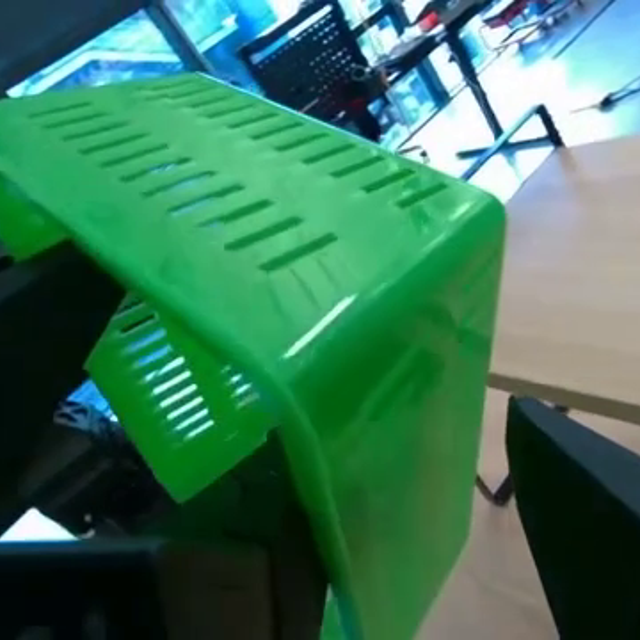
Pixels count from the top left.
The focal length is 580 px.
Robot, is the green basket at [333, 328] under 2 cm from your finger tips? Yes or no? -> no
